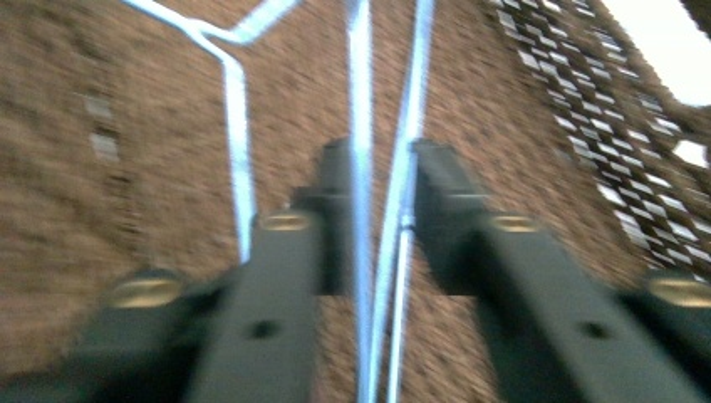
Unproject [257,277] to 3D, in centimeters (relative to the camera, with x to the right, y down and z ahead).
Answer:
(-1.7, 1.3, 6.2)

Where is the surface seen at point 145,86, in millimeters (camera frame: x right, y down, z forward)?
(-113, -62, 194)

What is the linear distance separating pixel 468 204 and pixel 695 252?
17.7 cm

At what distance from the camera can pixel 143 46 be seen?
20.1cm

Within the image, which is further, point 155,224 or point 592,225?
point 592,225

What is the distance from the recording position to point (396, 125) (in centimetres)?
21.1

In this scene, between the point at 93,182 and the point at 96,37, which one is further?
the point at 96,37

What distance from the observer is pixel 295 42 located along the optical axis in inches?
8.55

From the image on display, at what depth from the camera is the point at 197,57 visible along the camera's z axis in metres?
0.20

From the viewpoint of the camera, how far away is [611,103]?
193 millimetres

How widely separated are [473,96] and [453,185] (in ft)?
0.52

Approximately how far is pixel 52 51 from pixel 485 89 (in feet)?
0.79

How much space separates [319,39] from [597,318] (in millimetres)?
211

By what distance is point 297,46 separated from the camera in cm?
21.7

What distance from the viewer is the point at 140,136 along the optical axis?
185 millimetres

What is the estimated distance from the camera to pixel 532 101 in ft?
0.76
